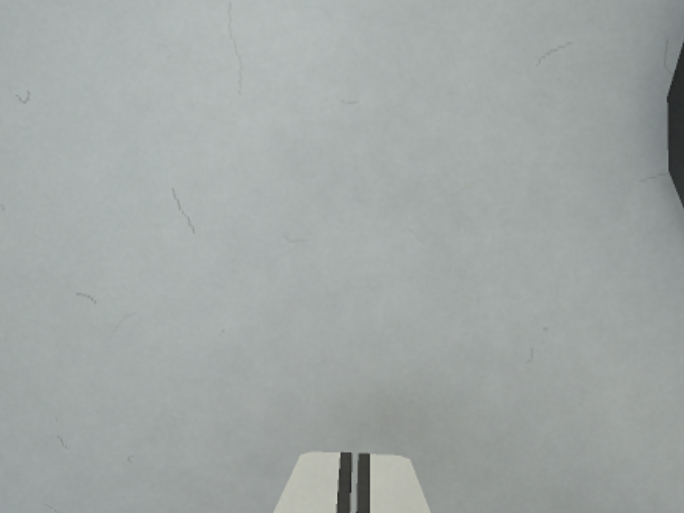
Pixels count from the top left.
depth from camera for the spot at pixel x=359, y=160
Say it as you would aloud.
Eleven centimetres.
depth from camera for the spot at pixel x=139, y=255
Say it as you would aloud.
Twelve centimetres.
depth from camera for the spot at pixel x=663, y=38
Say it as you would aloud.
Ten centimetres.
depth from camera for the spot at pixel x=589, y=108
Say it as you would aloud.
Ten centimetres.
